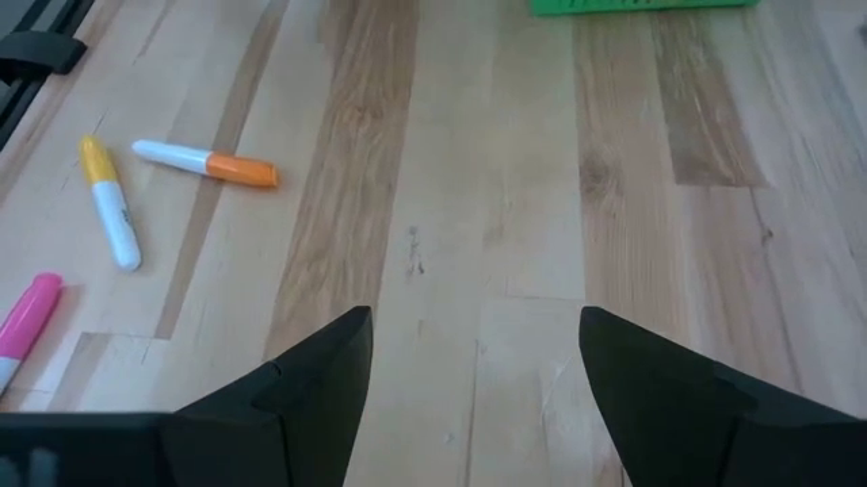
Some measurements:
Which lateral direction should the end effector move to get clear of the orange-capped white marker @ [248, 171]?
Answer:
Right
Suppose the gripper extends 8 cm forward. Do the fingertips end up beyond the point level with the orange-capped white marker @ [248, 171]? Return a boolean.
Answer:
False
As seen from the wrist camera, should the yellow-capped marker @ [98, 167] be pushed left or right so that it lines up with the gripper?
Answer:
Right
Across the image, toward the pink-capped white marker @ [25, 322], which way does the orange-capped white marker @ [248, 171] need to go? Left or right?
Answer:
Left
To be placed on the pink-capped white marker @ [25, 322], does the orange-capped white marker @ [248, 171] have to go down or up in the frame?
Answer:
Down
